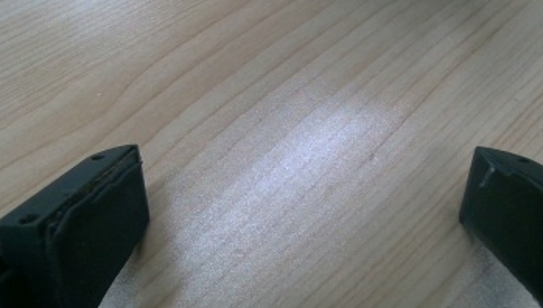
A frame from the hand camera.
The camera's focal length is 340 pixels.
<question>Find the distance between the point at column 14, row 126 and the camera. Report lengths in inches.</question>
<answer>Around 4.4 in</answer>
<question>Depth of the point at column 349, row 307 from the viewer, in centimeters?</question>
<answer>Around 8.8 cm</answer>
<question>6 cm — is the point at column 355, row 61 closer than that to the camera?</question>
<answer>Nope</answer>
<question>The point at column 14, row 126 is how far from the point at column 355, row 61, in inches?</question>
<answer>Around 4.6 in</answer>
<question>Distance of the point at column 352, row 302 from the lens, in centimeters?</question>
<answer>Around 8.9 cm</answer>
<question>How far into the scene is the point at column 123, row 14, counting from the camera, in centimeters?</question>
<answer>Around 13.3 cm</answer>
